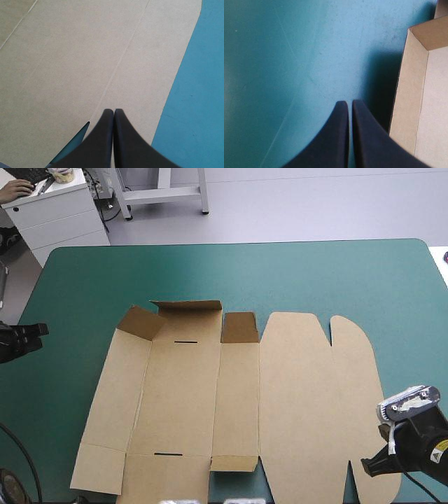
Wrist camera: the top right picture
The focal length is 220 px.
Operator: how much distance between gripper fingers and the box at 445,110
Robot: Close to 11.8in.
